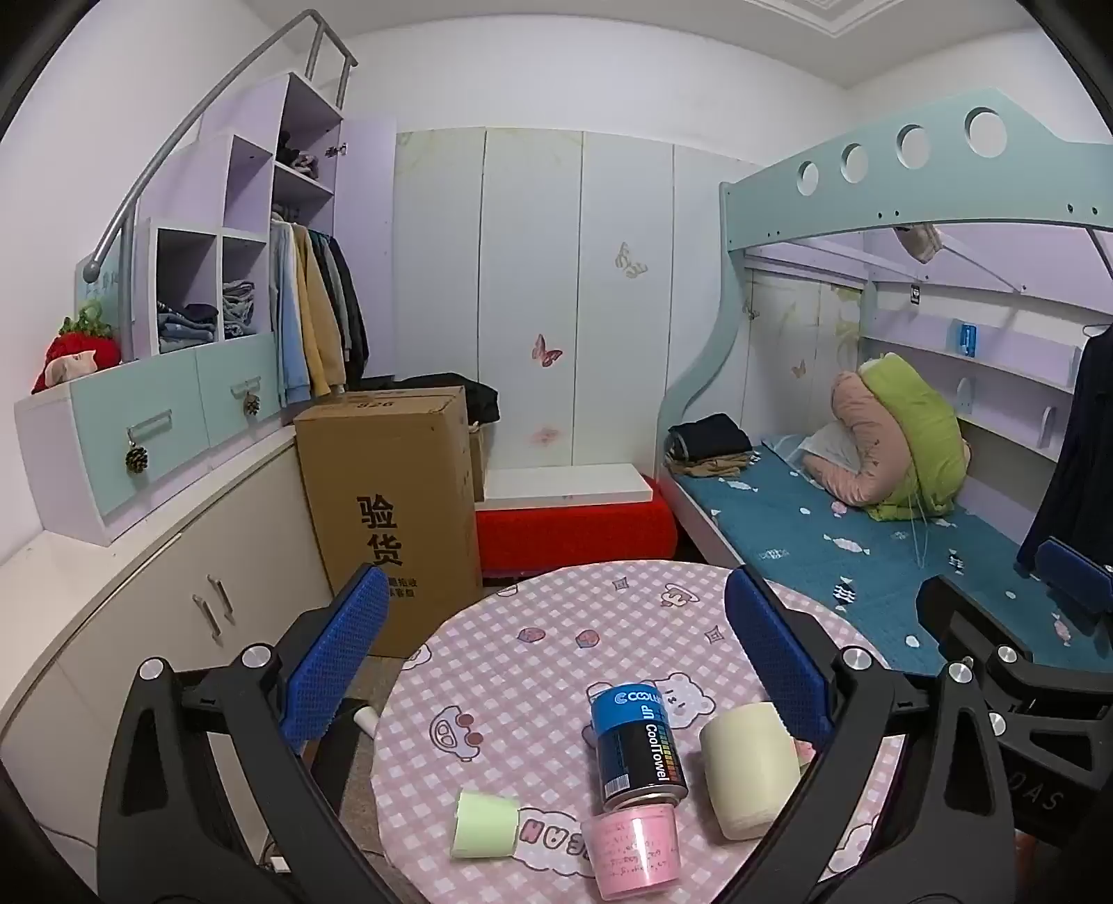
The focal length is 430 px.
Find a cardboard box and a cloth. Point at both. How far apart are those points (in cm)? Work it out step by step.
Cardboard box: at (481, 472), depth ≈ 150.3 cm
Cloth: at (709, 437), depth ≈ 164.1 cm
Gap across the image ≈ 88.9 cm
Depth gap = 164.1 - 150.3 = 13.8 cm
Straight-line distance = √(gap across the image² + depth gap²) = √(88.9² + 13.8²) = 90.0 cm
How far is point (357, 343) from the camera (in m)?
1.417
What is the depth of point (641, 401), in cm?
182.4
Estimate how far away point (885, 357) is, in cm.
134.4
